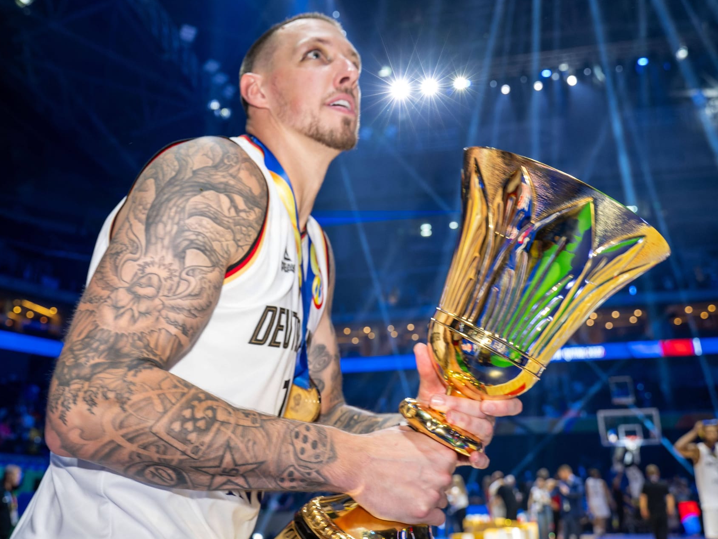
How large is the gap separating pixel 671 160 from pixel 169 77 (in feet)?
48.0

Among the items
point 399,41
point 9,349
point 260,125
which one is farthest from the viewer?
point 9,349

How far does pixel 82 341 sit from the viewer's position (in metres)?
0.86

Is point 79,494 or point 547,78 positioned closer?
point 79,494

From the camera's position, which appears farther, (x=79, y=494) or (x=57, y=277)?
(x=57, y=277)

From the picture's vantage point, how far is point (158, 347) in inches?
35.2

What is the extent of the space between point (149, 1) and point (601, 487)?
10304mm

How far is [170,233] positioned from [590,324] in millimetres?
17905

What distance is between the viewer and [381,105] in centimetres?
1190

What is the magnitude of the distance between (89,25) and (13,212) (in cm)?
927

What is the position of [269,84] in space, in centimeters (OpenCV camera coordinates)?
(-24, -50, 153)

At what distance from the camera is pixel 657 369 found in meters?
17.9

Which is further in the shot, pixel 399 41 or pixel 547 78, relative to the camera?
pixel 547 78

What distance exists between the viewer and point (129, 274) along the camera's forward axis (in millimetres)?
920

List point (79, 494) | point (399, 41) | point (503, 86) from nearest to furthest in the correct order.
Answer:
point (79, 494) → point (399, 41) → point (503, 86)

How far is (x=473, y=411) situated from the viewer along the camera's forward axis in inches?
37.7

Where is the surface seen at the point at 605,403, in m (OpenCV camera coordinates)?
(7.88, 4.28, 17.76)

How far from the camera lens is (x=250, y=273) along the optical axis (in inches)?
42.6

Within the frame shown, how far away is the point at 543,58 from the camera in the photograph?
38.6ft

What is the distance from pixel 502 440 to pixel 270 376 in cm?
1929

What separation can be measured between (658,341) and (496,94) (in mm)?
9589

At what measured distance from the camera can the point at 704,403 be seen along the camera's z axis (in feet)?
56.5

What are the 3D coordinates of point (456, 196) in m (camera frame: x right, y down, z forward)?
(3.10, -2.31, 17.69)
